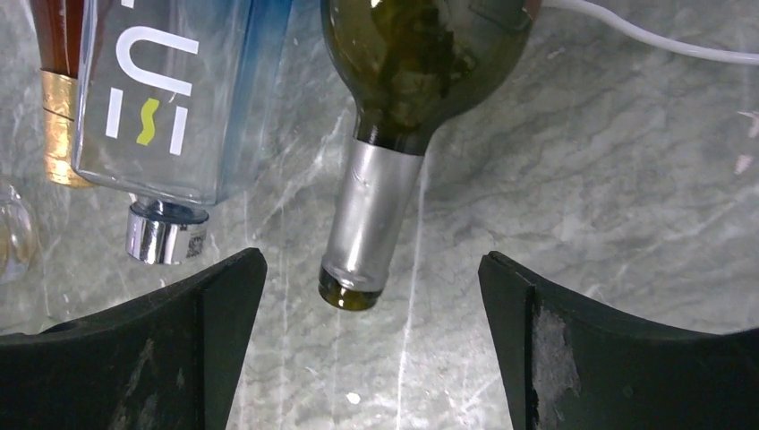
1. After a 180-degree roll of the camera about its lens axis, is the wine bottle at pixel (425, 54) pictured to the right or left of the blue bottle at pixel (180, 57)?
left
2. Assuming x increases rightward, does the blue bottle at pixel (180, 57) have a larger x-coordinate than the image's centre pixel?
no
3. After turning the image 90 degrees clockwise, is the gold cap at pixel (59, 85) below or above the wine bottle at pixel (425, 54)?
above
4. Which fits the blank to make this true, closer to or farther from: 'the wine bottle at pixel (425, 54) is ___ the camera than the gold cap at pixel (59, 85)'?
closer to
